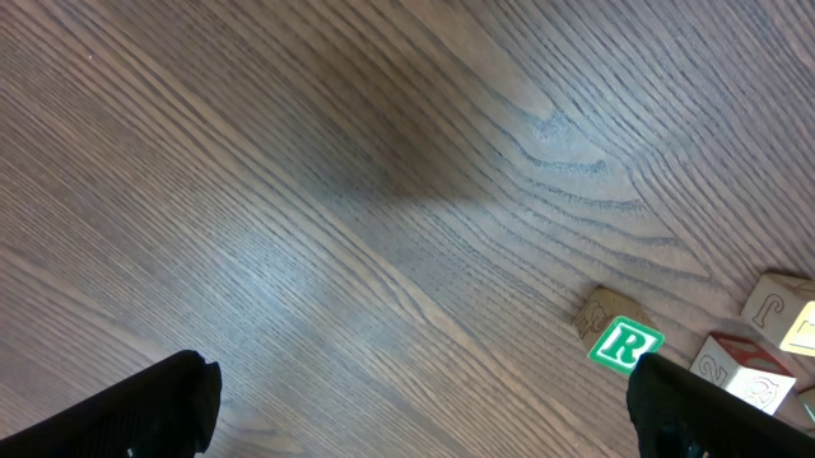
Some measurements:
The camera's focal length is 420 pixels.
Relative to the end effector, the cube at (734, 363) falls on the right.
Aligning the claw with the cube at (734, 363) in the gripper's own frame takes 0.177 m right and 0.091 m down.
